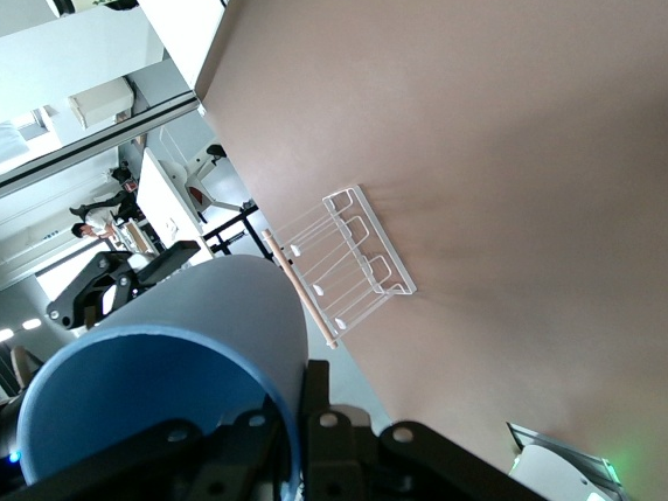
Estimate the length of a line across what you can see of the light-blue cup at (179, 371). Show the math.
True size ≈ 7.2 cm
Edge pixels: (46, 364), (301, 379)
Size in pixels = √((301 - 46)² + (379 - 364)²) = 255 px
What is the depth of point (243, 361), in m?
0.117
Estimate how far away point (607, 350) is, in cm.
56.1
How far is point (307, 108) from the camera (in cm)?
81.0
